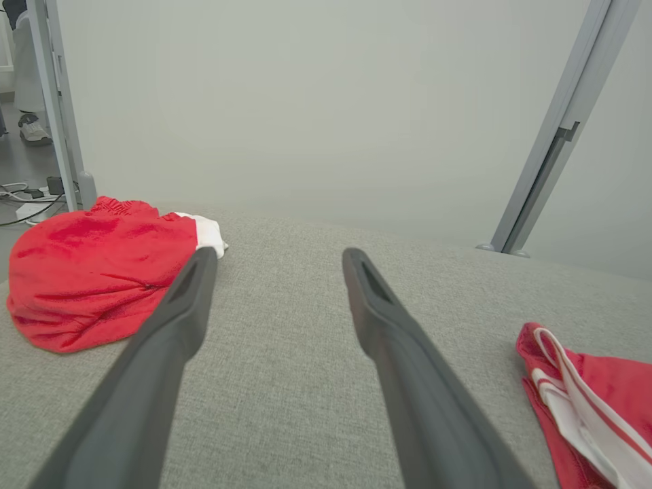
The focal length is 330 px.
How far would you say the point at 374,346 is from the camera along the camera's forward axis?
0.265 feet

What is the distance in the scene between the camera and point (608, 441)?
7.31 inches

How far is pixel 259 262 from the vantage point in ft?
1.080

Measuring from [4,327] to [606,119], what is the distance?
2.832ft

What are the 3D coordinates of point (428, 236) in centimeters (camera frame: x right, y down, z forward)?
(22.0, -1.7, 74.4)

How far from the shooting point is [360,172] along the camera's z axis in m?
0.699

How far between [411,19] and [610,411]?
59.6 centimetres

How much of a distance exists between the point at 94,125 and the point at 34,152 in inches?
49.99

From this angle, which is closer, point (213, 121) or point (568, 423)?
point (568, 423)

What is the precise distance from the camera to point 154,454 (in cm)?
5.8

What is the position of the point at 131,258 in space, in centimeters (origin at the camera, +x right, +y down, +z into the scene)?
(-16.0, 1.2, 25.8)

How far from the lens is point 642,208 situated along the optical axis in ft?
2.181

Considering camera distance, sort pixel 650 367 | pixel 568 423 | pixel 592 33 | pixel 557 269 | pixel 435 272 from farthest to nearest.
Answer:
pixel 592 33 > pixel 557 269 > pixel 435 272 > pixel 650 367 > pixel 568 423

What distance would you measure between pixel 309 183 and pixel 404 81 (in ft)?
0.872

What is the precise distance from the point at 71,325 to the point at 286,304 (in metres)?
0.158

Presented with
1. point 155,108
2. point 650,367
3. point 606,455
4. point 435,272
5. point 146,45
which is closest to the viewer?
point 606,455

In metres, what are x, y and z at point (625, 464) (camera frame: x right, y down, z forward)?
(0.150, 0.110, 0.175)

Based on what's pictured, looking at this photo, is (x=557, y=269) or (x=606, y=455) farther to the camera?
(x=557, y=269)

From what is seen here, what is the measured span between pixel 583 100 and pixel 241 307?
672 millimetres

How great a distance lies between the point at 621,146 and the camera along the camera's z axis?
617 mm

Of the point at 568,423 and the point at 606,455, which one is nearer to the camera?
the point at 606,455

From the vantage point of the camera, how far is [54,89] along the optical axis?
0.767m

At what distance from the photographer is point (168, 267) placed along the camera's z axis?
0.813 ft
